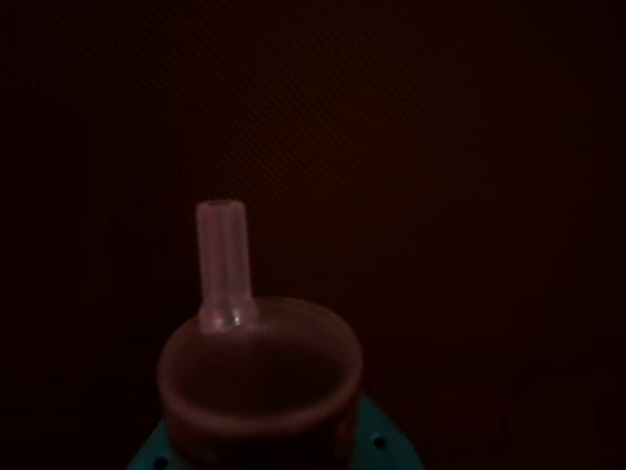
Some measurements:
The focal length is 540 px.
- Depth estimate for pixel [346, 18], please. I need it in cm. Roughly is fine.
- about 10 centimetres
